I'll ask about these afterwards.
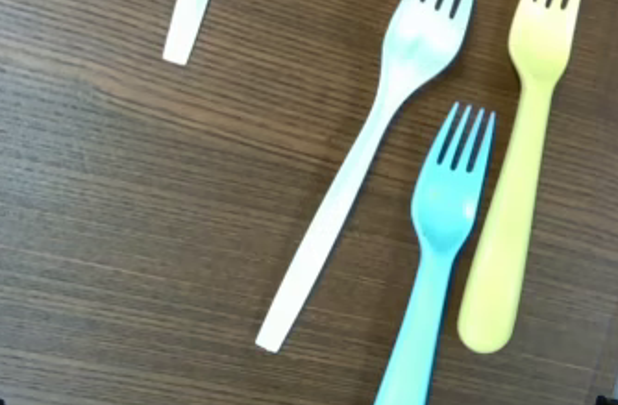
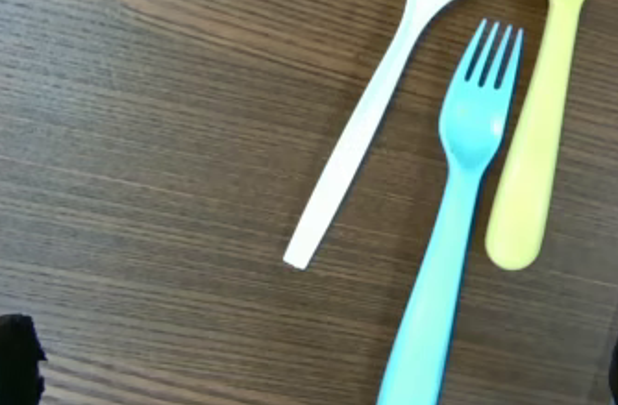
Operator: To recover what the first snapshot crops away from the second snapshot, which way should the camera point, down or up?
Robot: down
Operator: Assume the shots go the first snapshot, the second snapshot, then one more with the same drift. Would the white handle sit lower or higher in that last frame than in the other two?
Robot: higher
